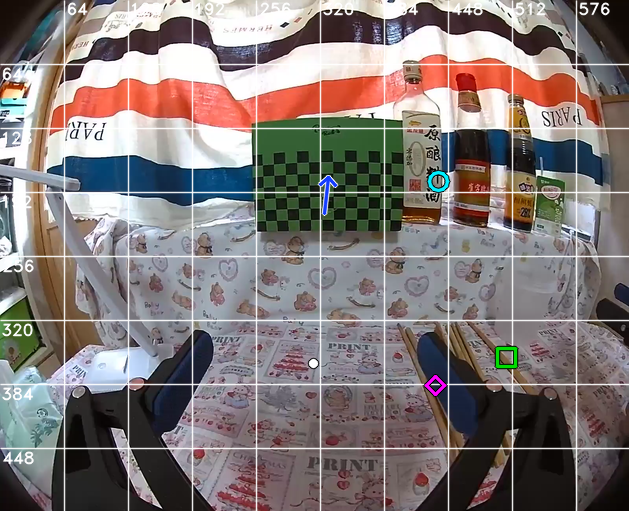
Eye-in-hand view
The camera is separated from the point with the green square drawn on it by 0.221 m.
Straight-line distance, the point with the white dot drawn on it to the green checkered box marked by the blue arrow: 0.212 m.
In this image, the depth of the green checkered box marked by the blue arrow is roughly 0.255 m.
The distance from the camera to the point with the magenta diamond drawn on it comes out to 0.079 m.
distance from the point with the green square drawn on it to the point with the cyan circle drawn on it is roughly 0.259 m
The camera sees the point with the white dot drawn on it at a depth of 0.264 m.
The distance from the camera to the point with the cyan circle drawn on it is 0.292 m.
